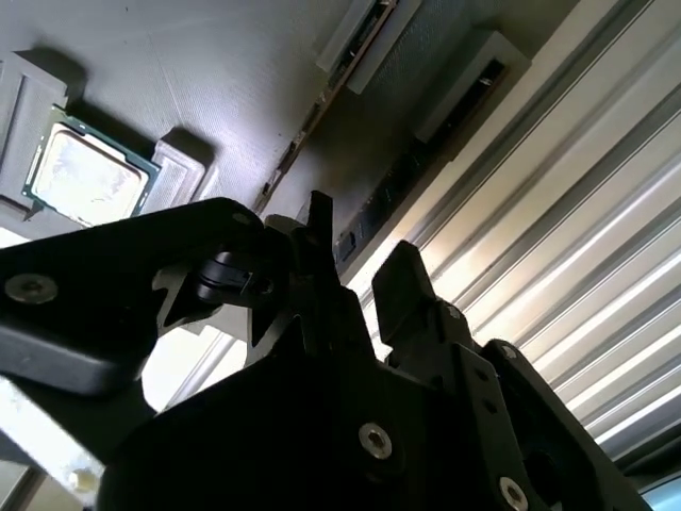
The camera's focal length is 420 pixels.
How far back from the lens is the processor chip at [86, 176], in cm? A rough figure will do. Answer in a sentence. The processor chip at [86, 176] lies at roughly 14 cm from the camera.
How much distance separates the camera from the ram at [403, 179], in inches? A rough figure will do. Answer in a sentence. The depth of the ram at [403, 179] is 6 in.
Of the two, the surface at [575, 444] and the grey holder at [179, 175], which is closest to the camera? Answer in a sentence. From the camera's viewpoint, the closer of the surface at [575, 444] and the grey holder at [179, 175] is the surface at [575, 444].
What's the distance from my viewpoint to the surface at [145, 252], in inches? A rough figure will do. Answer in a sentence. The distance between the lens and the surface at [145, 252] is 3 in.
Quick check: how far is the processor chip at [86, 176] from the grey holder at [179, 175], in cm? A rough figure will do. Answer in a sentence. Between the processor chip at [86, 176] and the grey holder at [179, 175], the distance is 3 cm.
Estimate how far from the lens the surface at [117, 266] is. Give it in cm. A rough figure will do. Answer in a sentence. From the lens, the surface at [117, 266] is about 8 cm away.
